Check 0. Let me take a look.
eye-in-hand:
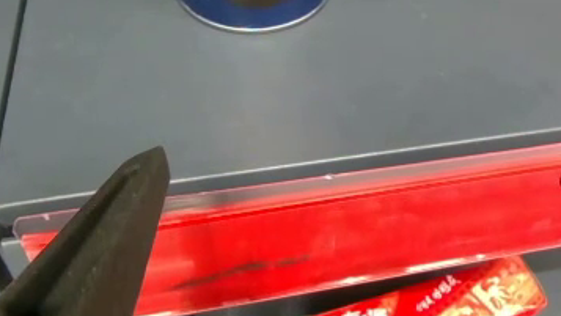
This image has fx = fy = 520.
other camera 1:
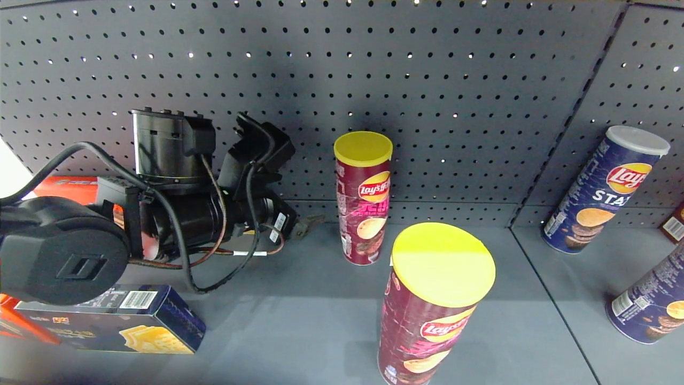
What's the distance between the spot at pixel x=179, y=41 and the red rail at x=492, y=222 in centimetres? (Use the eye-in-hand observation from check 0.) 14.0 centimeters
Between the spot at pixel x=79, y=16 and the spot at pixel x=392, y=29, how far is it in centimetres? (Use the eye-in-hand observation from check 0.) 12.9 centimeters
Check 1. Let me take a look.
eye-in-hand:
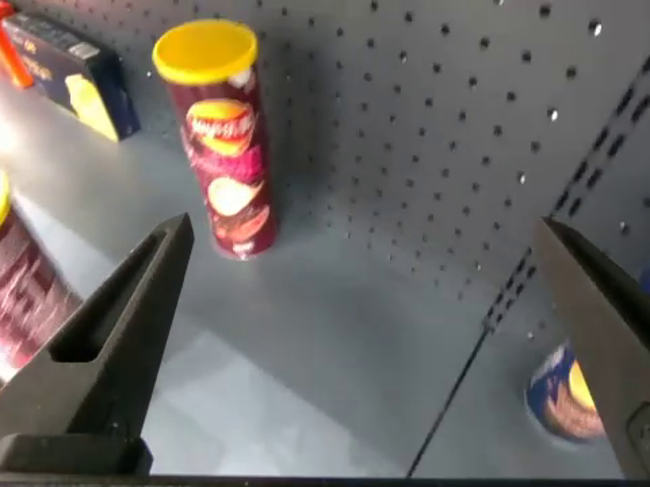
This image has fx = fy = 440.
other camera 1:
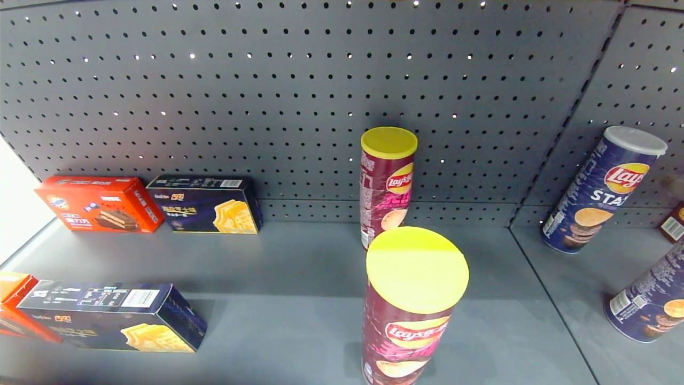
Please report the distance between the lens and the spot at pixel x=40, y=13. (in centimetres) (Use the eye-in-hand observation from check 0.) 22.4 centimeters
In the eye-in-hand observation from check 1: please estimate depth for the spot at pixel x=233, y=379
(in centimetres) 37.9 centimeters
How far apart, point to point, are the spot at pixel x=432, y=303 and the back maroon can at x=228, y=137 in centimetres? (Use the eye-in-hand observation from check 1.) 23.8 centimeters
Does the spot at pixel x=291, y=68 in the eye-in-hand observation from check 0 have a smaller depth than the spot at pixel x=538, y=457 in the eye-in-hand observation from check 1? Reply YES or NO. YES
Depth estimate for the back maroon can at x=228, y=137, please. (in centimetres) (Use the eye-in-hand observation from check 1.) 34.9 centimeters
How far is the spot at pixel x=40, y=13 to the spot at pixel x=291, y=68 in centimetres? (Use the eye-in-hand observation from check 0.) 10.9 centimeters
